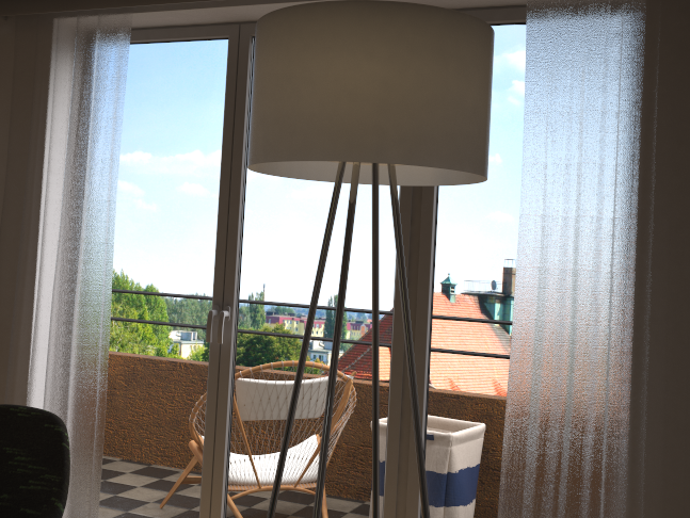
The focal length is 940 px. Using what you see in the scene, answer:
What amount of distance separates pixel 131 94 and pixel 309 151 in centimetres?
273

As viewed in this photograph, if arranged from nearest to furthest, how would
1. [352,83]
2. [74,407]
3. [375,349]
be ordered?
[352,83] < [375,349] < [74,407]

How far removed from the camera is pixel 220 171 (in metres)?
3.97

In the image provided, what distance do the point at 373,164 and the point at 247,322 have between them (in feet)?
7.01

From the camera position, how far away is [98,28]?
3.88m

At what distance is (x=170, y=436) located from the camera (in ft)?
13.2

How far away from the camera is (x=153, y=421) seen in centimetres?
406

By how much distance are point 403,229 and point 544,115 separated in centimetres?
72

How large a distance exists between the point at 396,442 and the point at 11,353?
167 centimetres

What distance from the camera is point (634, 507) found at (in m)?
3.13

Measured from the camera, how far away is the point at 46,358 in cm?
395

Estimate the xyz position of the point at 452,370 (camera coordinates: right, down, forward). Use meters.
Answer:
(0.40, 0.41, 3.60)

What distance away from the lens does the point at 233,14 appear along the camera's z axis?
3822mm

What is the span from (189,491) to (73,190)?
4.46 ft

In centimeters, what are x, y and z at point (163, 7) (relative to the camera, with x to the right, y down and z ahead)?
(-75, -104, 382)

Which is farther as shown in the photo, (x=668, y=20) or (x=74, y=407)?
(x=74, y=407)

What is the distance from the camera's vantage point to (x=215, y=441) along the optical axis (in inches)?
155

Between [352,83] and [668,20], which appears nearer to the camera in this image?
[352,83]

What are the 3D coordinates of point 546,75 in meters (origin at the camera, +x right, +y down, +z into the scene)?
(0.68, -0.63, 3.24)

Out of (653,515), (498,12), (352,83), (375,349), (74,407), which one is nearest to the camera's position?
(352,83)

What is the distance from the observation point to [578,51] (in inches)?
126

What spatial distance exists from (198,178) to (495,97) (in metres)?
1.29

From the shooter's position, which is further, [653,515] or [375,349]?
[653,515]
